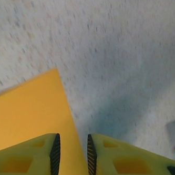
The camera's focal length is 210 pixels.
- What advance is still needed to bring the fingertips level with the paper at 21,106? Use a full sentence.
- Moving straight along its axis, the tool tip reaches the level of the paper at 21,106 after 86 mm.
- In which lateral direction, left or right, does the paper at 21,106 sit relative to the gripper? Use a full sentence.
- With the gripper as reference, the paper at 21,106 sits to the left.
